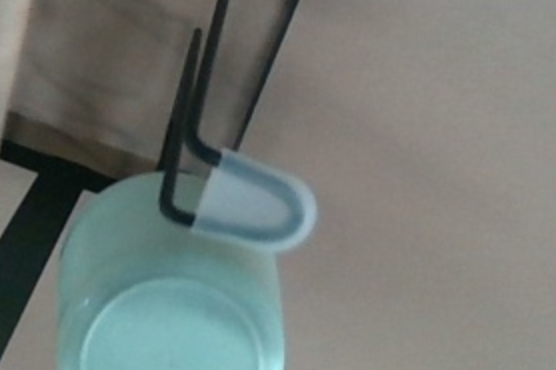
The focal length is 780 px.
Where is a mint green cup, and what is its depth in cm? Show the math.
Pixel: (169, 351)
Edges: (57, 321), (283, 321)
Size in the image = 283 - 57 = 226 px
True size ≈ 6.0 cm
Depth = focal length · true size / size in the image = 780 · 6.0 / 226 = 20.7 cm
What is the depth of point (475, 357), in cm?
37.3
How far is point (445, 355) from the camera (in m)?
0.38
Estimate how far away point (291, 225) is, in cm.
16.5
